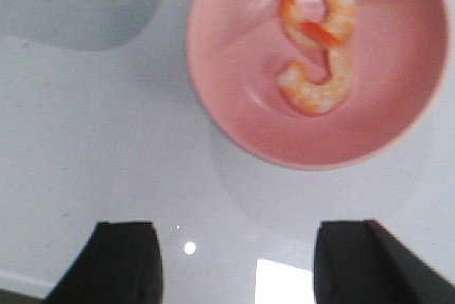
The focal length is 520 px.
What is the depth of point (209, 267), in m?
0.32
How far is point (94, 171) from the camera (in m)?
0.32
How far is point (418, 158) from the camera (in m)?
0.32
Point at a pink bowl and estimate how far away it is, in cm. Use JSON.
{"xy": [239, 43], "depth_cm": 31.5}
